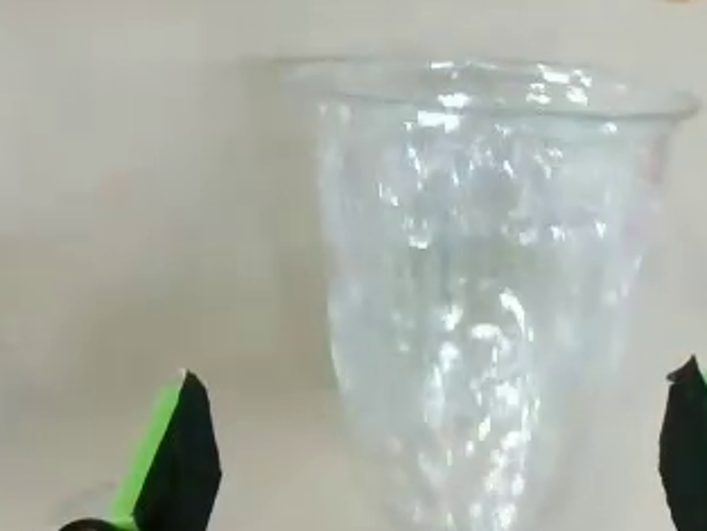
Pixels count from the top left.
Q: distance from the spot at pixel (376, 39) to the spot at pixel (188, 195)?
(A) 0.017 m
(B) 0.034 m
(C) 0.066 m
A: C
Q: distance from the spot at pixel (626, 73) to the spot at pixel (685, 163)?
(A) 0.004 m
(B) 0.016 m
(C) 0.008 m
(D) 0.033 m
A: D
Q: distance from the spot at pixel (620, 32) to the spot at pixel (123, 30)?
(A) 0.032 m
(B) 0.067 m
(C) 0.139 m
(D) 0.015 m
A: C
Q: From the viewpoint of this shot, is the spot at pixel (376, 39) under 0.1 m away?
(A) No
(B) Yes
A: A
